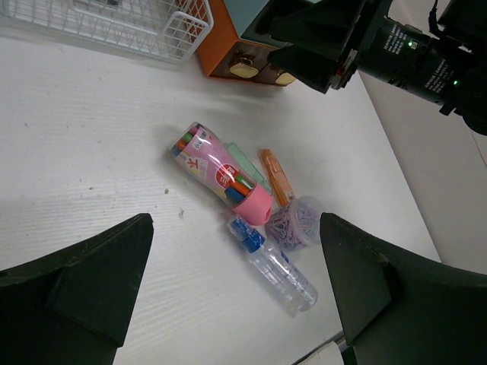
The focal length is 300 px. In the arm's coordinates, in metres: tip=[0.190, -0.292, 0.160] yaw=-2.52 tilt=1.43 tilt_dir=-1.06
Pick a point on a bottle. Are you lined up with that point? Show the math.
Bottle: pixel (298, 296)
Going straight down, the gripper lands at: (135, 274)
Error right in the picture ≈ 0.172 m
Error up in the picture ≈ -0.005 m
Picture right, in the arm's axes = (cos(yaw), sin(yaw)) = (cos(-2.52), sin(-2.52)) = (-0.813, -0.582)
Picture up, in the arm's axes = (-sin(yaw), cos(yaw)) = (0.582, -0.813)
Move = error right · picture right + error up · picture up = 0.172 · (-0.813, -0.582) + (-0.005) · (0.582, -0.813) = (-0.143, -0.096) m
New position = tip + move = (0.190, -0.292) + (-0.143, -0.096) = (0.047, -0.388) m
Distance to move = √((-0.143)² + (-0.096)²) = 0.172 m
Lined up (within 0.02 m)? 0.172 ≥ 0.02, so no
